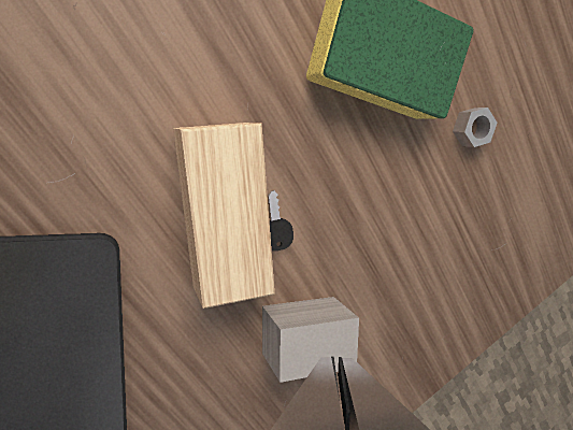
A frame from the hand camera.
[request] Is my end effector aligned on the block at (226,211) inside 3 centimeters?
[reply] nope
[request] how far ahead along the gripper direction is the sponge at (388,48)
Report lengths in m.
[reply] approx. 0.205 meters
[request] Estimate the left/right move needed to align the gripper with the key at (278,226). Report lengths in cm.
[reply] left 2.2 centimeters
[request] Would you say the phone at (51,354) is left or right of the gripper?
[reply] left
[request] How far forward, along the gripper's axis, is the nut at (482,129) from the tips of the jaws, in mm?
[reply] approx. 264 millimeters
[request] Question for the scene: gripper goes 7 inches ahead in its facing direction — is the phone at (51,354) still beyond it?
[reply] nope
